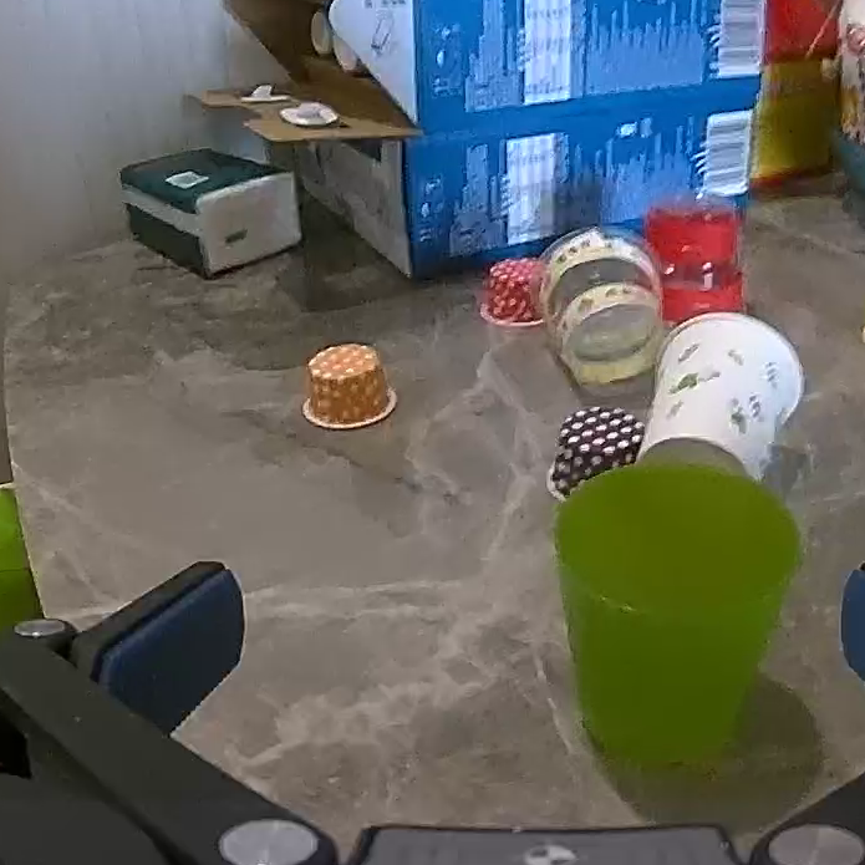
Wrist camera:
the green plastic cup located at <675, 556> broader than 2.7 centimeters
Yep.
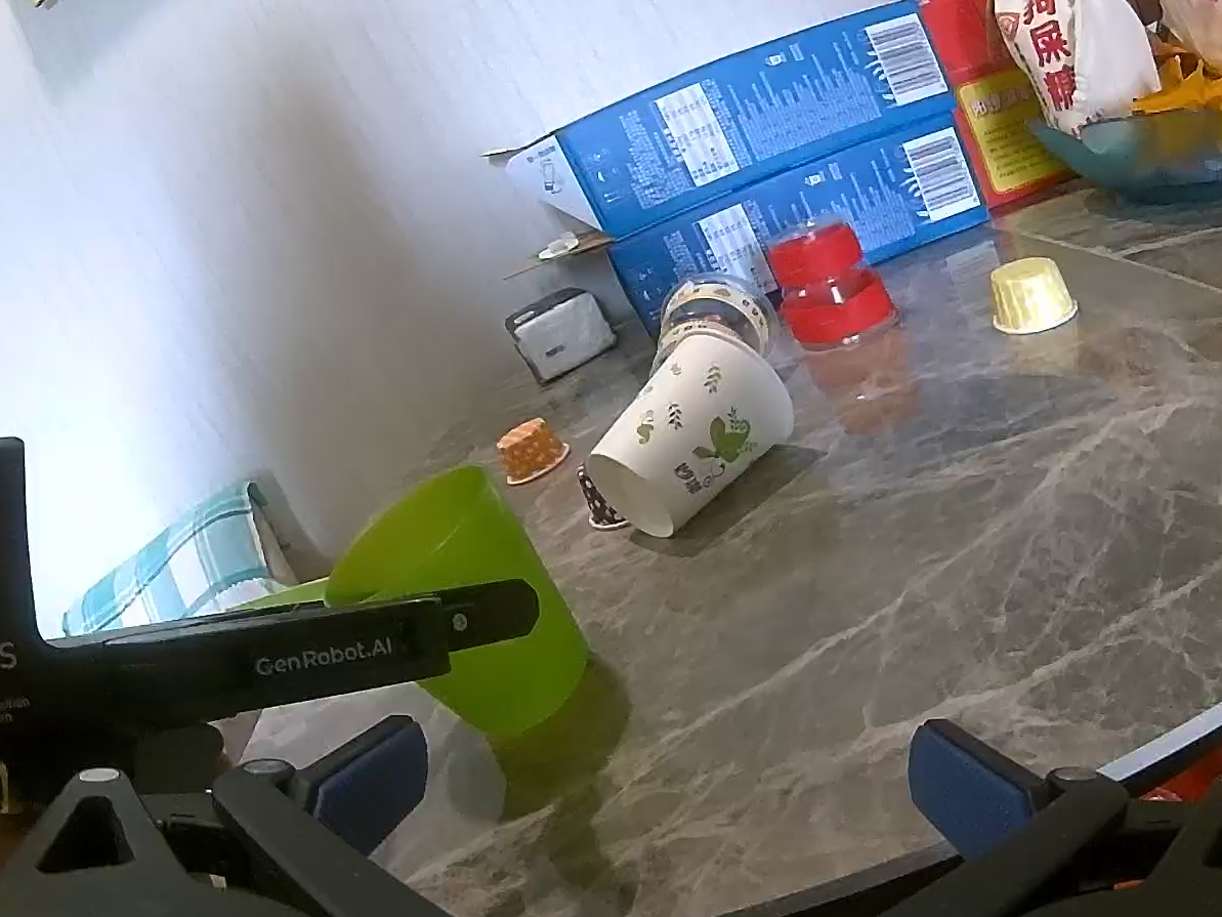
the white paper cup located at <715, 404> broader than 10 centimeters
Nope.
